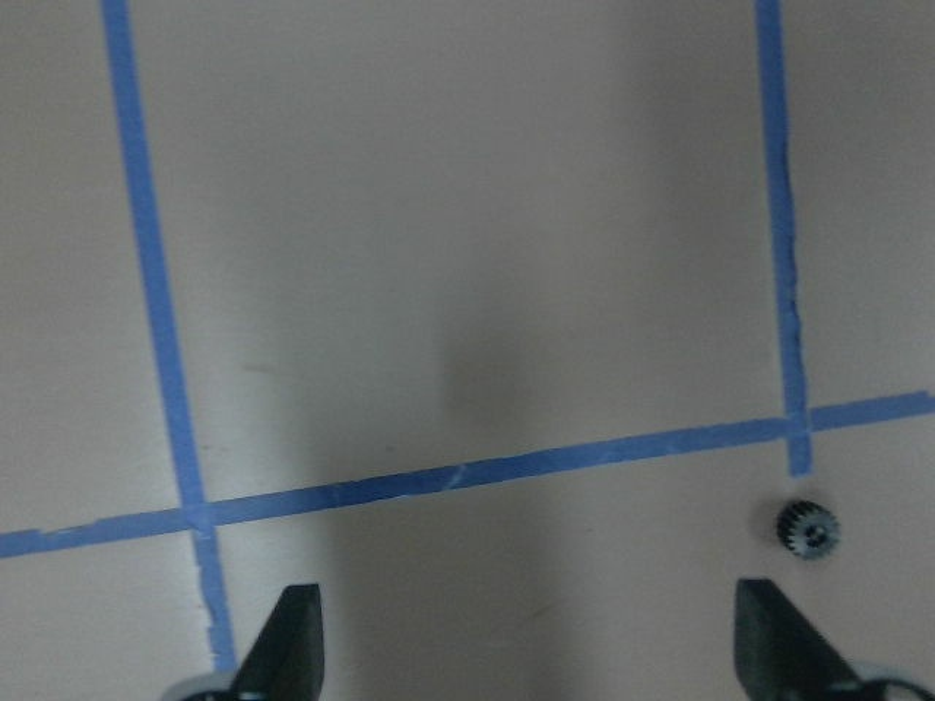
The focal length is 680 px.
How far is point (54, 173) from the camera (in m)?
0.258
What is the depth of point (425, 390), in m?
0.269
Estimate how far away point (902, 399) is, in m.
0.274
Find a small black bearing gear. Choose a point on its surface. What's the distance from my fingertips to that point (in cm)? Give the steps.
Where the fingertips would meet: pixel (523, 596), depth ≈ 16.0 cm
Small black bearing gear: pixel (807, 526), depth ≈ 27.3 cm
Ahead = object depth - fingertip depth = 27.3 - 16.0 = 11.3 cm
Right of the fingertips ≈ 12.3 cm
Down from the fingertips ≈ 1.2 cm
Straight-line distance = sqrt(ahead^2 + right^2 + down^2) = sqrt(11.3^2 + 12.3^2 + 1.2^2) = 16.7 cm
